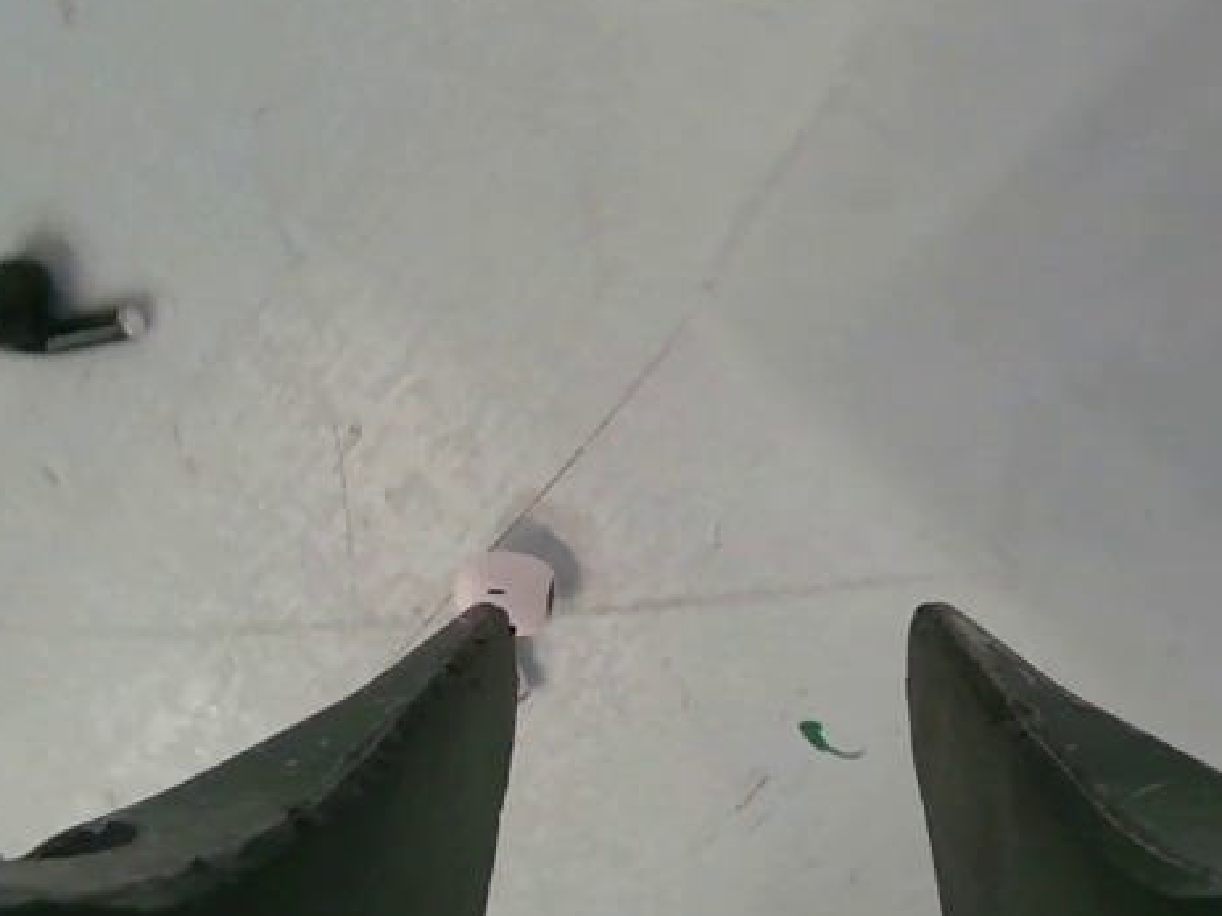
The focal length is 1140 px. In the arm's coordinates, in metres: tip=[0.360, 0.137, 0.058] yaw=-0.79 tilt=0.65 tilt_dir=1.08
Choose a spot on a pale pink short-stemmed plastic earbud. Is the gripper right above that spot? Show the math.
Pale pink short-stemmed plastic earbud: pixel (502, 579)
Where the gripper would land: (774, 513)
Gap right in the picture ≈ -0.050 m
Gap up in the picture ≈ -0.015 m
Picture right, in the arm's axes = (cos(yaw), sin(yaw)) = (cos(-0.79), sin(-0.79)) = (0.704, -0.710)
Picture up, in the arm's axes = (-sin(yaw), cos(yaw)) = (0.710, 0.704)
Move = gap right × picture right + gap up × picture up = -0.050 × (0.704, -0.710) + (-0.015) × (0.710, 0.704) = (-0.046, 0.025) m
Target = tip + move = (0.360, 0.137) + (-0.046, 0.025) = (0.314, 0.162) m
Distance to move = √((-0.046)² + 0.025²) = 0.052 m
Lined up (within 0.02 m)? 0.052 ≥ 0.02, so no
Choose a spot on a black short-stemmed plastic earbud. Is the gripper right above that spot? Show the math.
Black short-stemmed plastic earbud: pixel (14, 315)
Where the gripper would land: (774, 513)
Gap right in the picture ≈ -0.139 m
Gap up in the picture ≈ 0.034 m
Picture right, in the arm's axes = (cos(yaw), sin(yaw)) = (cos(-0.79), sin(-0.79)) = (0.704, -0.710)
Picture up, in the arm's axes = (-sin(yaw), cos(yaw)) = (0.710, 0.704)
Move = gap right × picture right + gap up × picture up = -0.139 × (0.704, -0.710) + 0.034 × (0.710, 0.704) = (-0.074, 0.123) m
Target = tip + move = (0.360, 0.137) + (-0.074, 0.123) = (0.286, 0.260) m
Distance to move = √((-0.074)² + 0.123²) = 0.144 m
Lined up (within 0.02 m)? 0.144 ≥ 0.02, so no
